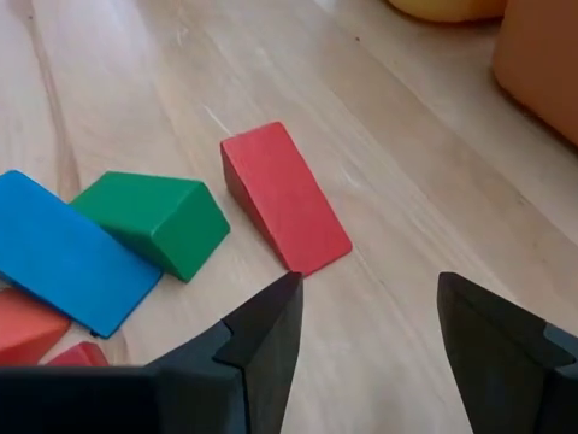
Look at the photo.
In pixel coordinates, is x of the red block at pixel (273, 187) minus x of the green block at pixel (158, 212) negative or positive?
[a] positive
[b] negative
a
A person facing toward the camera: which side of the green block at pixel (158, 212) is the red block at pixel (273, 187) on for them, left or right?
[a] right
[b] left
b
